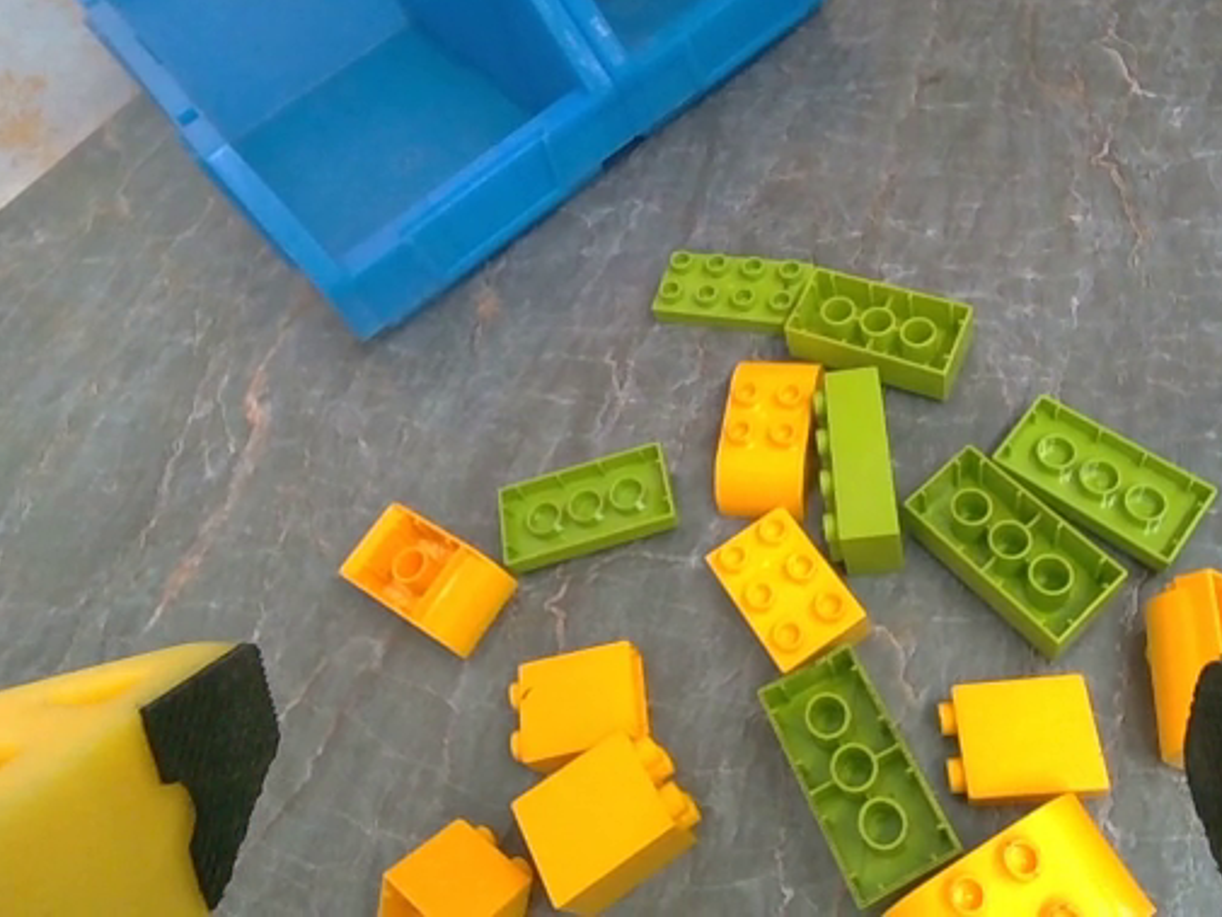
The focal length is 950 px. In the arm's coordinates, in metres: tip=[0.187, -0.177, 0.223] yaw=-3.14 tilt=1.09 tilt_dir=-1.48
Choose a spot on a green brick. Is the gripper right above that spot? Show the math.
Green brick: at (879, 814)
Spot straight below the gripper: (873, 913)
Error right in the picture ~ 0.005 m
Error up in the picture ~ 0.022 m
Picture right, in the arm's axes = (cos(yaw), sin(yaw)) = (cos(-3.14), sin(-3.14)) = (-1.000, -0.002)
Picture up, in the arm's axes = (-sin(yaw), cos(yaw)) = (0.002, -1.000)
Move = error right * picture right + error up * picture up = 0.005 * (-1.000, -0.002) + 0.022 * (0.002, -1.000) = (-0.005, -0.022) m
Goal = tip + move = (0.187, -0.177) + (-0.005, -0.022) = (0.182, -0.199) m
Distance to move = sqrt((-0.005)**2 + (-0.022)**2) = 0.023 m
Lined up (within 0.02 m)? 0.023 >= 0.02, so no
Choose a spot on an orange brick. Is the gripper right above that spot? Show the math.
Orange brick: at (765, 431)
Spot straight below the gripper: (873, 913)
Error right in the picture ~ -0.025 m
Error up in the picture ~ 0.148 m
Picture right, in the arm's axes = (cos(yaw), sin(yaw)) = (cos(-3.14), sin(-3.14)) = (-1.000, -0.002)
Picture up, in the arm's axes = (-sin(yaw), cos(yaw)) = (0.002, -1.000)
Move = error right * picture right + error up * picture up = -0.025 * (-1.000, -0.002) + 0.148 * (0.002, -1.000) = (0.025, -0.148) m
Goal = tip + move = (0.187, -0.177) + (0.025, -0.148) = (0.212, -0.325) m
Distance to move = sqrt(0.025**2 + (-0.148)**2) = 0.150 m
Lined up (within 0.02 m)? 0.150 >= 0.02, so no
